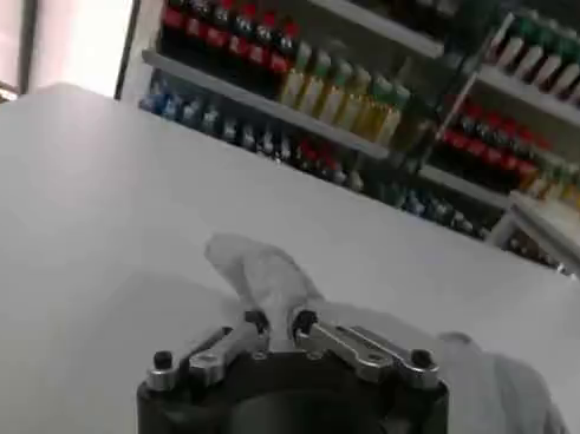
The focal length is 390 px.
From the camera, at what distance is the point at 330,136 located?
4.465 ft

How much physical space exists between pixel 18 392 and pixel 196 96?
4.593ft

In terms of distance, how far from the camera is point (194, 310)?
0.924 ft

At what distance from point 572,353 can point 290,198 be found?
1.269 feet

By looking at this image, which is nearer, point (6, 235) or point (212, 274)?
point (6, 235)

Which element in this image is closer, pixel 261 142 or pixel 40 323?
pixel 40 323

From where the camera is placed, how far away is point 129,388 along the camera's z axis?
0.21m

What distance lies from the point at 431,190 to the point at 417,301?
133.4 cm

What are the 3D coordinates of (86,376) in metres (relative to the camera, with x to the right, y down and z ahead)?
(-0.113, 0.089, 0.205)

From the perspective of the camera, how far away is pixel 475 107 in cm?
143.6

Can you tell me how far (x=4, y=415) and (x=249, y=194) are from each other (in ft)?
1.14

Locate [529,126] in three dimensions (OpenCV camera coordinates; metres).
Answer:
(1.010, -0.383, 1.740)

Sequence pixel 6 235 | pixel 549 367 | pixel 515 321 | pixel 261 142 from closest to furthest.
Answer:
1. pixel 6 235
2. pixel 549 367
3. pixel 515 321
4. pixel 261 142

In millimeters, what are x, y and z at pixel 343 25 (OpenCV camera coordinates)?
(199, -734, 1517)

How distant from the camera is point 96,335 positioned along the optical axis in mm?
229

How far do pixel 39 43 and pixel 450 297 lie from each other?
2055 millimetres

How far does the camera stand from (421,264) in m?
0.52

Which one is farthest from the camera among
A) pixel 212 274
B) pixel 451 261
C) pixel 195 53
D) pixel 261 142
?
pixel 261 142

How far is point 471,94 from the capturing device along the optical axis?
162.3cm

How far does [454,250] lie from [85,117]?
1.831ft

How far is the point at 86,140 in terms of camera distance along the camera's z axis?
1.400 ft

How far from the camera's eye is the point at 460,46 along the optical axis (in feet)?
4.03

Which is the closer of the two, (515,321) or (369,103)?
(515,321)
